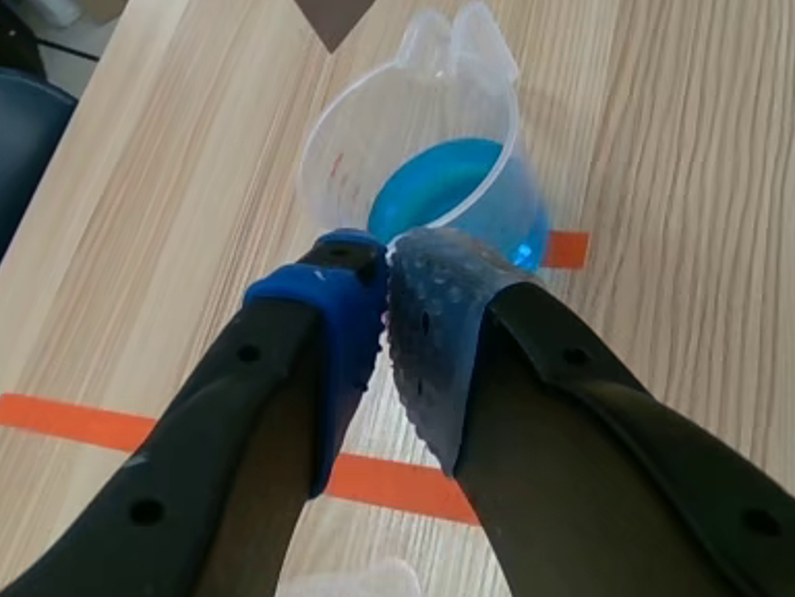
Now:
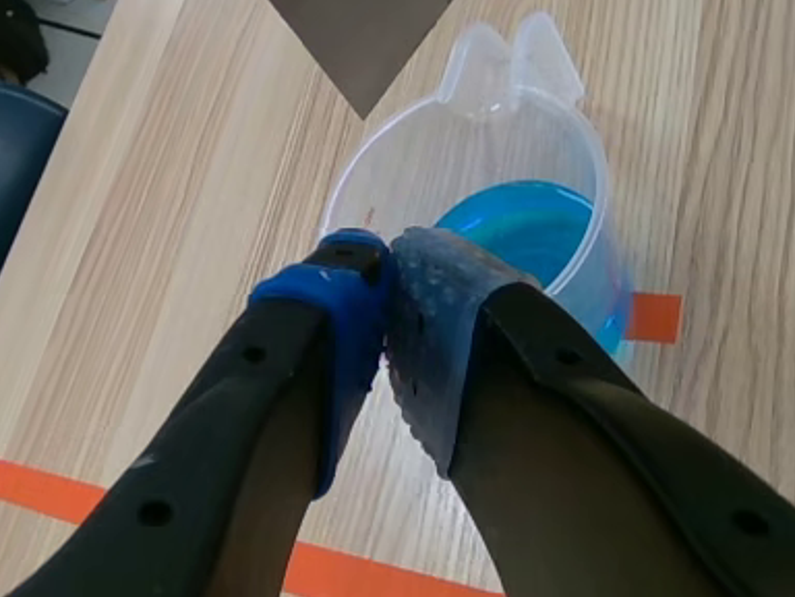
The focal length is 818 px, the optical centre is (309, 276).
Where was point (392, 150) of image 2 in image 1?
[356, 107]
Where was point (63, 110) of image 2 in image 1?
[72, 101]
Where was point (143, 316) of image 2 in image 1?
[142, 269]
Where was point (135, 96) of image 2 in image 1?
[140, 87]
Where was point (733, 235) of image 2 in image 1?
[631, 187]
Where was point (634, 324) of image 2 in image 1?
[551, 255]
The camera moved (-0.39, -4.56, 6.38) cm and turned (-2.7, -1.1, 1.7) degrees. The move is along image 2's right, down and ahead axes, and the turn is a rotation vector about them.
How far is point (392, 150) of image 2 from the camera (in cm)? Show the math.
Match in image 1: (356, 107)
Lens distortion: small
With the camera's turn undone = (356, 107) rotated by (2.7, 1.1, -1.7) degrees = (367, 65)
Parallax in y = 65 - 150 = -85 px
Pixels from centre = 65 - 276 = -211 px
Depth = (focal length * move down - pixels from centre * move ahead) / parallax = (818 * (-4.56) - (-211) * 6.38) / (-85) = (-3730.08 - (-1346.18)) / (-85) = -2383.9 / (-85) = 28.0 cm
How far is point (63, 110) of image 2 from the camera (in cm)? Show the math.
Match in image 1: (72, 101)
Lens distortion: small
With the camera's turn undone = (72, 101) rotated by (2.7, 1.1, -1.7) degrees = (81, 68)
Parallax in y = 68 - 110 = -42 px
Pixels from centre = 68 - 276 = -208 px
Depth = (focal length * move down - pixels from centre * move ahead) / parallax = (818 * (-4.56) - (-208) * 6.38) / (-42) = (-3730.08 - (-1327.04)) / (-42) = -2403.04 / (-42) = 57.2 cm
